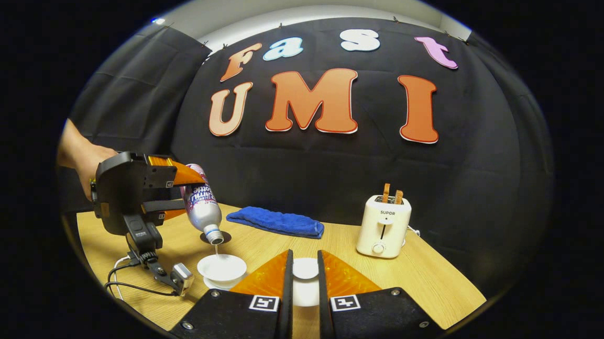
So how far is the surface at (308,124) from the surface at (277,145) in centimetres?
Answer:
Approximately 15.5 centimetres
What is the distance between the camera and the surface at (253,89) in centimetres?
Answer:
Approximately 70.5 centimetres
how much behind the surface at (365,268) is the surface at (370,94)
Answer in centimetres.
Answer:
Approximately 21.1 centimetres
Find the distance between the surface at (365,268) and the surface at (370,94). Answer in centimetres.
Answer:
Approximately 59.4 centimetres
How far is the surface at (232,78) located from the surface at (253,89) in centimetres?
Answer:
Approximately 24.1 centimetres
